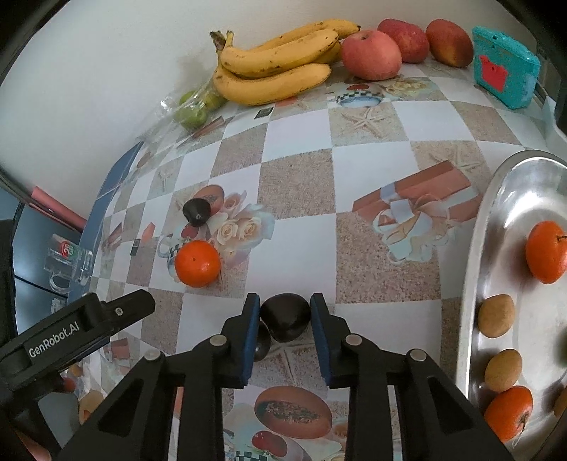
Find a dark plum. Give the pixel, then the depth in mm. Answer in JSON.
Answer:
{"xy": [285, 316], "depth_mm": 115}

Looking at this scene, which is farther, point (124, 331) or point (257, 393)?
point (124, 331)

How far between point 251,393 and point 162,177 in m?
0.298

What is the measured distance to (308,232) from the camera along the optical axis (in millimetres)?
152

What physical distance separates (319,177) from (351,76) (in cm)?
17.7

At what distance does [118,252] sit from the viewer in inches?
10.69

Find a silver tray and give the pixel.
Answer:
(475, 284)

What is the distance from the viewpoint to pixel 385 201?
0.442 ft

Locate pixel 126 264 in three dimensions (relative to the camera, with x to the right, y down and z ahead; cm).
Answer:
(-22.0, 2.9, 24.9)

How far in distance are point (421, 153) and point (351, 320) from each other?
0.444 feet

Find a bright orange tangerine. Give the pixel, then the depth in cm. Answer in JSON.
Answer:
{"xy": [197, 263], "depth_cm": 15.1}

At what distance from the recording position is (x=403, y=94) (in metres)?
0.161

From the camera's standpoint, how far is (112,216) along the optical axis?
1.061 feet

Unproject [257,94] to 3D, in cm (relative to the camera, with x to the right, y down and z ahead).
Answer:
(-3.2, -18.7, 22.6)

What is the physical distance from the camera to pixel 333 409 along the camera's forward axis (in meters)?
0.101

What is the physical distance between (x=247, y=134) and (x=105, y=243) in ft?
1.095

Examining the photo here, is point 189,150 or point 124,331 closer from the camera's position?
point 124,331

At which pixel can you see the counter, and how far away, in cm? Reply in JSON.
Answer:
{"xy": [298, 184], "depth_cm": 16.9}

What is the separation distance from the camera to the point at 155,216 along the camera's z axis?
0.821 ft

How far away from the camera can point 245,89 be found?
0.227 meters

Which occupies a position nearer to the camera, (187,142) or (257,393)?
(257,393)
